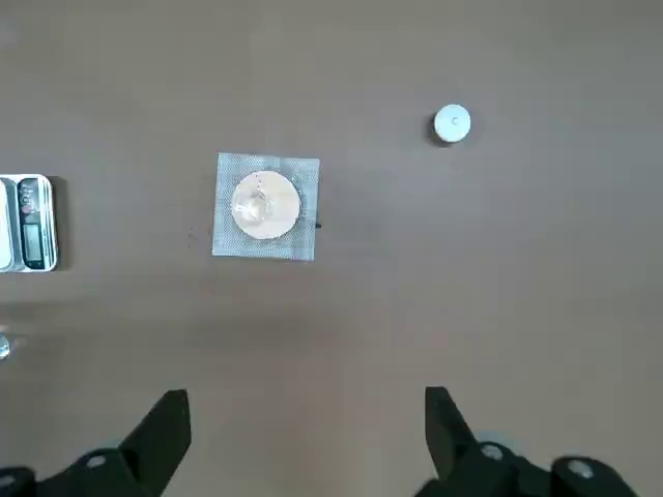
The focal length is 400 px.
Query: I need to know: is pixel (599, 300) over 300 millimeters from the camera?
[1] Yes
[2] No
Result: 1
Query: Quick check: how far is pixel (46, 350) from pixel (599, 300)?
[1] 416 millimeters
[2] 885 millimeters
[3] 1882 millimeters
Result: 2
Query: Estimate the camera's range to pixel (495, 194).
[1] 1811 millimeters
[2] 1260 millimeters
[3] 610 millimeters
[4] 877 millimeters
Result: 3
Query: Determine whether pixel (212, 363) is positioned at a distance of less than 320 millimeters from the camera.
[1] Yes
[2] No
Result: 2
Query: Find the distance between pixel (102, 71) and pixel (495, 194).
[1] 2546 millimeters
[2] 5127 millimeters
[3] 628 millimeters
[4] 1264 millimeters
Result: 3
Query: What's the camera's distance to pixel (6, 202)?
[1] 594 millimeters
[2] 331 millimeters
Result: 1
Query: Give me the range from the camera to pixel (363, 207).
[1] 1335 millimeters
[2] 616 millimeters
Result: 2
